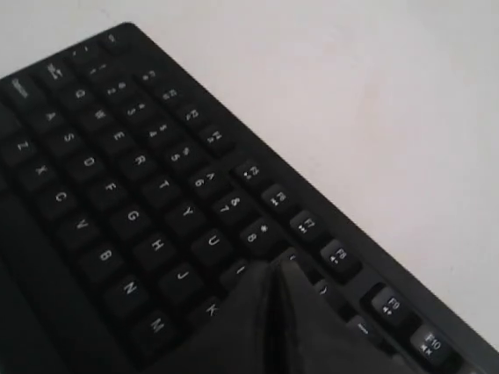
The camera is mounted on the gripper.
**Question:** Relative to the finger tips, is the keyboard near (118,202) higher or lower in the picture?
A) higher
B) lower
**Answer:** A

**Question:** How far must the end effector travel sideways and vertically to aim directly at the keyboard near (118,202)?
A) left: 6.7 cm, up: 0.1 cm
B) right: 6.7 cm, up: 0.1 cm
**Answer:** A

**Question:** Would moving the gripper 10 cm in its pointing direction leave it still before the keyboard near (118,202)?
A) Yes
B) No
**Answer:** B

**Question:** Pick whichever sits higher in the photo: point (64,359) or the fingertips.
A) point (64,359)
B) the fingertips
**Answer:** B

